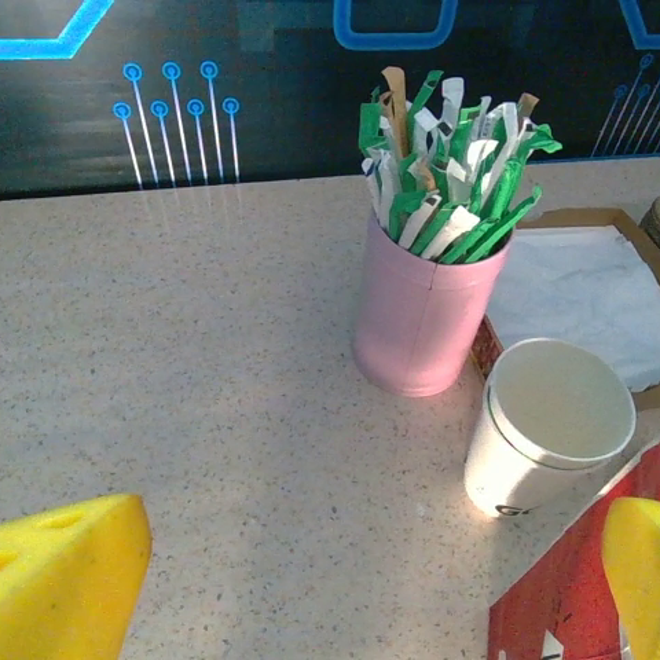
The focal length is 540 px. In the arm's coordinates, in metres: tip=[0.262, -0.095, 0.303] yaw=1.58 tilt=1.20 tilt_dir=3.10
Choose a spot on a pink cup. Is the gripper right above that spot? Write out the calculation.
Pink cup: pixel (425, 316)
Spot straight below the gripper: below the image
Offset right in the image ≈ 0.058 m
Offset up in the image ≈ 0.224 m
Image right, in the arm's axes = (cos(yaw), sin(yaw)) = (cos(1.58), sin(1.58)) = (-0.009, 1.000)
Image up, in the arm's axes = (-sin(yaw), cos(yaw)) = (-1.000, -0.009)
Move = offset right × image right + offset up × image up = 0.058 × (-0.009, 1.000) + 0.224 × (-1.000, -0.009) = (-0.225, 0.056) m
Goal = tip + move = (0.262, -0.095) + (-0.225, 0.056) = (0.037, -0.039) m
Length of the move = √((-0.225)² + 0.056²) = 0.232 m
Lined up (within 0.02 m)? 0.232 ≥ 0.02, so no
